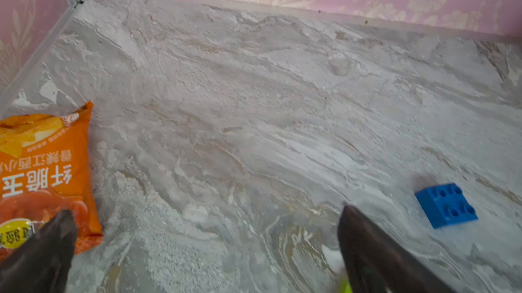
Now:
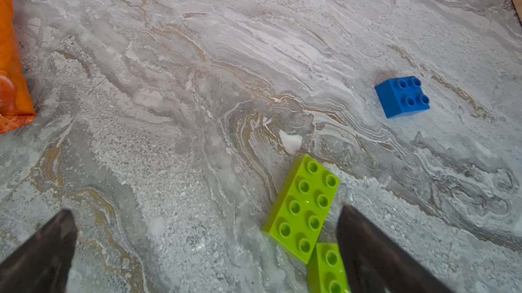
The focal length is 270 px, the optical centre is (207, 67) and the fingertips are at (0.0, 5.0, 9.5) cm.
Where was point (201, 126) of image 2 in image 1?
[245, 242]
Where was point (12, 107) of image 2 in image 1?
[85, 229]
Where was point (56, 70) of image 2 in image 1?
[118, 189]
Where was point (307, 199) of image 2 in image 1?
out of view
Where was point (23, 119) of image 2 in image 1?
[93, 239]
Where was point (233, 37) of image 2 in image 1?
[268, 149]
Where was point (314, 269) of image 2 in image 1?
out of view
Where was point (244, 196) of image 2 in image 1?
out of view
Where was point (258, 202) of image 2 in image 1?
out of view
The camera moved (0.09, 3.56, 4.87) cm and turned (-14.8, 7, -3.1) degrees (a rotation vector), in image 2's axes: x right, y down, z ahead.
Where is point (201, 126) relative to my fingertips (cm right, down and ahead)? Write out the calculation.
In image 1: (245, 242)
Lens distortion: small, but non-square pixels can throw off triangulation
Estimated depth ≈ 23.2 cm
Right of the camera ≈ -0.6 cm
Down from the camera ≈ 4.8 cm
From the fingertips = (right, down, depth) - fingertips = (-0.6, 4.8, 23.2) - (0.0, 5.0, 9.5) = (-0.6, -0.2, 13.7) cm
Between the fingers? no
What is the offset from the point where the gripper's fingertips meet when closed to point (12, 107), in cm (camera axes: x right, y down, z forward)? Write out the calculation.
In image 1: (85, 229)
Lens distortion: small
With the camera's turn undone = (85, 229) rotated by (14.8, -7, 3.1) degrees = (52, 145)
Disparity in x = 52 - 12 = 40 px
Pixels from centre = 52 - 207 = -155 px
Depth = (focal length × move right - pixels from centre × move ahead) / disparity = (270 × 0.09 - (-155) × 4.87) / 40 = (24.3 - (-754.85)) / 40 = 779.15 / 40 = 19.5 cm
Right of the camera ≈ -14.1 cm
Down from the camera ≈ 2.7 cm
From the fingertips = (right, down, depth) - fingertips = (-14.1, 2.7, 19.5) - (0.0, 5.0, 9.5) = (-14.1, -2.3, 10.0) cm
Between the fingers? no
